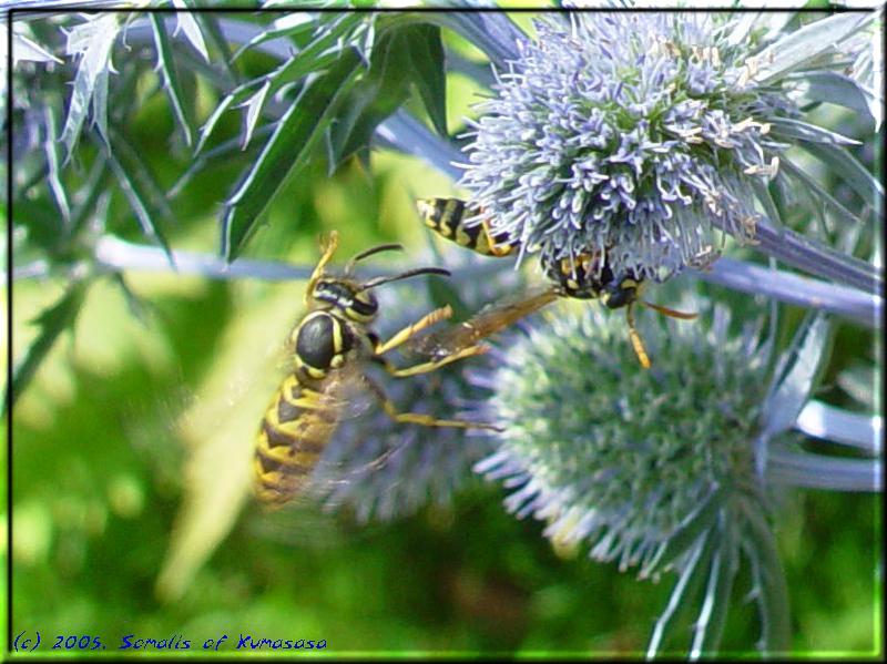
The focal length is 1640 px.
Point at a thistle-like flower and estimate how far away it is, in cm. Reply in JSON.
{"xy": [645, 453], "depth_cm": 10.4}
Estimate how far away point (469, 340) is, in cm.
9.1
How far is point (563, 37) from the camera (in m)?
0.081
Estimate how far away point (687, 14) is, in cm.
8.2
